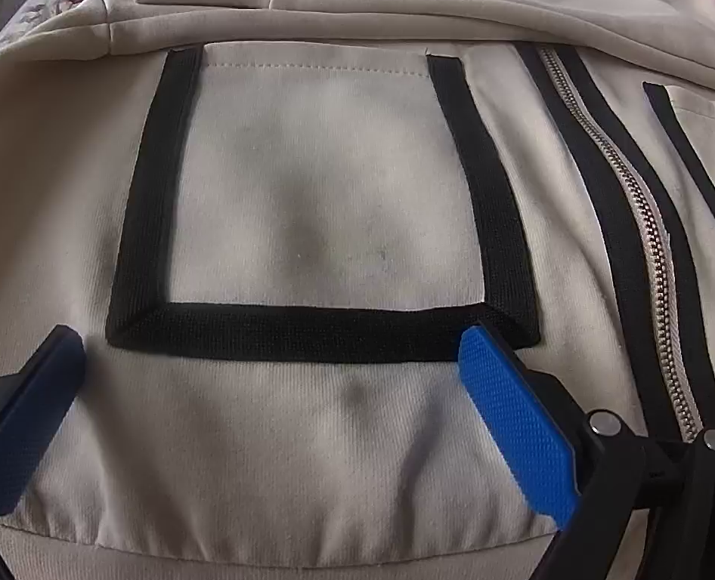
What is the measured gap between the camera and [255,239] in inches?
4.93

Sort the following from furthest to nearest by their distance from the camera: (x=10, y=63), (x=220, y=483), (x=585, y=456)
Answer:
1. (x=10, y=63)
2. (x=220, y=483)
3. (x=585, y=456)

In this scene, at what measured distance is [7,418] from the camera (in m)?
0.066

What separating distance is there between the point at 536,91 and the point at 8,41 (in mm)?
253

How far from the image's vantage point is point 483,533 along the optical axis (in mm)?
96

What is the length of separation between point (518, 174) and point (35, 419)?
15.0 centimetres

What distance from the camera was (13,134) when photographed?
0.121 m

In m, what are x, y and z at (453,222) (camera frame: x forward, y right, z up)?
(0.136, 0.029, 0.019)

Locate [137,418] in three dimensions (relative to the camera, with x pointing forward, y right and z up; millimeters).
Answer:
(97, -49, -32)

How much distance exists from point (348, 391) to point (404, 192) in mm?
63

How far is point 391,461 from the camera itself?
101mm

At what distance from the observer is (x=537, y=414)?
0.269 ft

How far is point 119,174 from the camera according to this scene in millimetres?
129

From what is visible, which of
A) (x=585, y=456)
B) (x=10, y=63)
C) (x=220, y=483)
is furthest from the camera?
(x=10, y=63)

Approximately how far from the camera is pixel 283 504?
94mm

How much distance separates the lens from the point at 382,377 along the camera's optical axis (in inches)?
4.46

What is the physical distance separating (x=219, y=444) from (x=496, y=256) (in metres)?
0.090

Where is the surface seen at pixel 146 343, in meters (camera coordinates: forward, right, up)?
(0.106, -0.051, -0.015)

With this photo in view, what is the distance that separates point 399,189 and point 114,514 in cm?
11.8

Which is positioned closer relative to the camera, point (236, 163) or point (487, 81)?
point (236, 163)

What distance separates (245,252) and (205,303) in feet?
0.061

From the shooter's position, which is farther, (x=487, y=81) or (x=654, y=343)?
(x=487, y=81)
